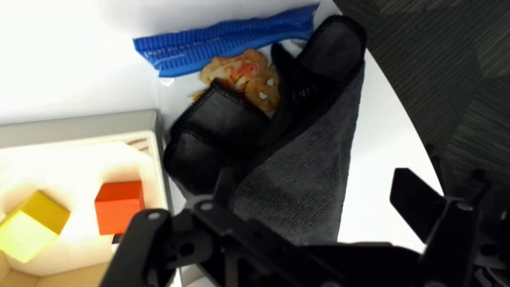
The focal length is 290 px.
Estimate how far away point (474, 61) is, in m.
1.160
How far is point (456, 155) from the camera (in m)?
1.296
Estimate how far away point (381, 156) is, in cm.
29.9
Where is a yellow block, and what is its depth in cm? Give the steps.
Location: (32, 224)
Endpoints: (15, 208), (47, 244)
Apparent size = √((47 - 15)² + (244 - 208)²) = 48 px
Physical size ≈ 3.1 cm
Depth = focal length · physical size / apparent size = 290 · 3.1 / 48 = 18.7 cm
